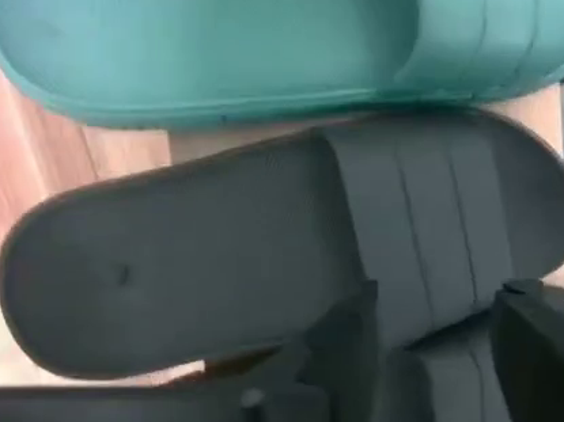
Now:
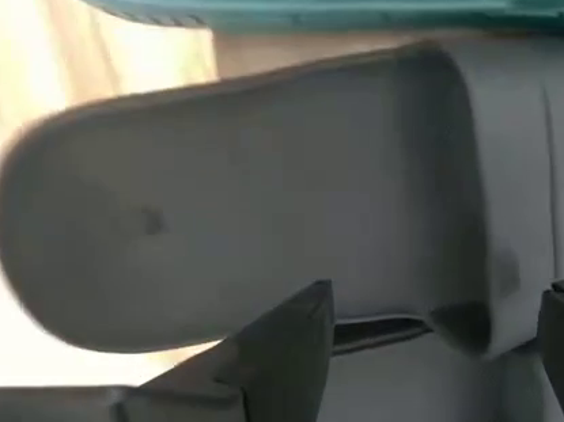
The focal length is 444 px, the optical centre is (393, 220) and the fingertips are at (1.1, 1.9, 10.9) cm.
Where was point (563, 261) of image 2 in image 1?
[433, 283]
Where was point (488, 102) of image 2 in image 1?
[356, 171]
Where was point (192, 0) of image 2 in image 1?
[148, 113]
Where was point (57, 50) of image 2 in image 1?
[40, 154]
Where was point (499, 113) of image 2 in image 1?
[365, 178]
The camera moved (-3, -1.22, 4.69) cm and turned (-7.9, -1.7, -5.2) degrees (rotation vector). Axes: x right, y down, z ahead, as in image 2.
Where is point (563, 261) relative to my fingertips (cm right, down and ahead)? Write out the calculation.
Match in image 1: (433, 283)
Lens distortion: small
Corrected for the turn = (433, 283) rotated by (7.9, 1.7, 5.2) degrees = (443, 225)
Disparity in x = 443 - 563 = -120 px
Pixels from centre = 443 - 393 = 50 px
Depth = (focal length · move right - pixels from centre · move ahead) / disparity = (444 · (-3) - 50 · 4.69) / (-120) = (-1332 - 234.5) / (-120) = -1566.5 / (-120) = 13.1 cm
Right of the camera = (x - centre x) · depth / focal length = (563 - 393) · 13.1 / 444 = 5.0 cm
Down from the camera = (y - centre y) · depth / focal length = (261 - 220) · 13.1 / 444 = 1.2 cm
Offset = (right, down, depth) - fingertips = (5.0, 1.2, 13.1) - (1.1, 1.9, 10.9) = (3.9, -0.7, 2.2) cm
Is that point where the fingertips would close? no
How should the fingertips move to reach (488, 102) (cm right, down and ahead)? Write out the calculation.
Match in image 1: (356, 171)
Lens distortion: small
Corrected for the turn = (356, 171) rotated by (7.9, 1.7, 5.2) degrees = (376, 105)
Disparity in x = 376 - 488 = -112 px
Pixels from centre = 376 - 393 = -17 px
Depth = (focal length · move right - pixels from centre · move ahead) / disparity = (444 · (-3) - (-17) · 4.69) / (-112) = (-1332 - (-79.73)) / (-112) = -1252.27 / (-112) = 11.2 cm
Right of the camera = (x - centre x) · depth / focal length = (488 - 393) · 11.2 / 444 = 2.4 cm
Down from the camera = (y - centre y) · depth / focal length = (102 - 220) · 11.2 / 444 = -3.0 cm
Offset = (right, down, depth) - fingertips = (2.4, -3.0, 11.2) - (1.1, 1.9, 10.9) = (1.3, -4.9, 0.3) cm
Is that point where the fingertips would close? no
